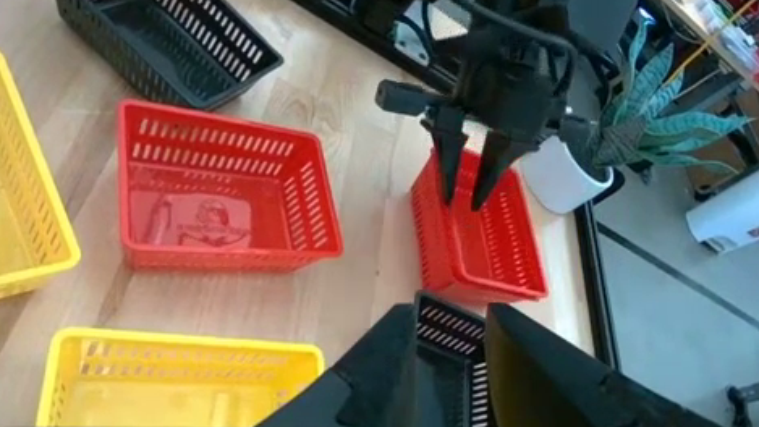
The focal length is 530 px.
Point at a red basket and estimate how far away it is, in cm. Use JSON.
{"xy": [225, 193], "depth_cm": 42.0}
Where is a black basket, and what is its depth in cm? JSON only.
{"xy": [139, 4], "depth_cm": 46.1}
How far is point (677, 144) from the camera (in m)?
0.595
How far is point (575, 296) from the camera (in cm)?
63.1
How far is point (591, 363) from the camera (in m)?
0.076
